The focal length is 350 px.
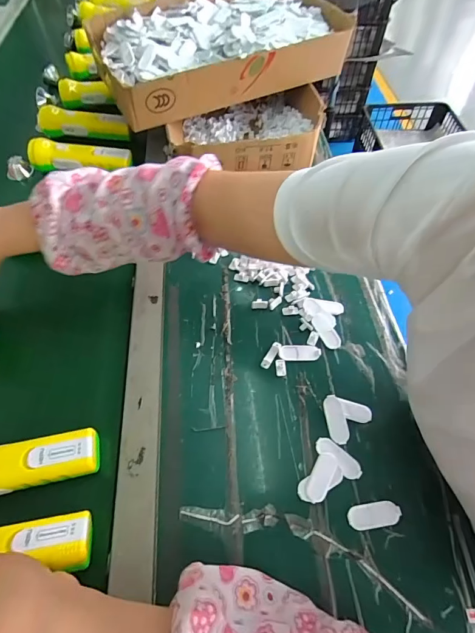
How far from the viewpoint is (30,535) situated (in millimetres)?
299

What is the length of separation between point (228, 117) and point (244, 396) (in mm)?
555

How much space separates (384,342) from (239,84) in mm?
475

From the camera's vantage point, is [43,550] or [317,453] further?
[317,453]

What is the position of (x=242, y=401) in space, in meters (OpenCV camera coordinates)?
(0.005, 0.096, 0.398)

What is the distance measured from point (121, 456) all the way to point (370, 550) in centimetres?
25.4

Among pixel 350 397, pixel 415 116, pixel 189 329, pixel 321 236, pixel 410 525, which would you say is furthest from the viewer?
pixel 415 116

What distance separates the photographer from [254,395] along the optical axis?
1.316 ft

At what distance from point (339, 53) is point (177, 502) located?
733mm

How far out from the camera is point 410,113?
5.532ft

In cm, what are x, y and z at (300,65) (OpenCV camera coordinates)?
(10.7, -42.6, 59.8)

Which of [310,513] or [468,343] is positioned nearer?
[468,343]

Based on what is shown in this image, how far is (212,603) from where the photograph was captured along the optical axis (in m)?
0.239

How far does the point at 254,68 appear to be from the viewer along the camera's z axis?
1.863ft

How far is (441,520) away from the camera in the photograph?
1.097ft

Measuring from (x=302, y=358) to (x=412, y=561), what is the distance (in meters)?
0.217

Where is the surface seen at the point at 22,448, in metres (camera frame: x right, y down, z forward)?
(-0.210, 0.129, 0.344)

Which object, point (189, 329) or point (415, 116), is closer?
point (189, 329)

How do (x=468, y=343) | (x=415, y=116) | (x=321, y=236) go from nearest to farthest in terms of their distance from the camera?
(x=468, y=343), (x=321, y=236), (x=415, y=116)

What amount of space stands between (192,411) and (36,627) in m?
0.205

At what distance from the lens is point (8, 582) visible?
9.46 inches

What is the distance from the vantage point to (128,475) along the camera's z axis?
1.160ft

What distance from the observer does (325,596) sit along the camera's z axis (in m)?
0.302
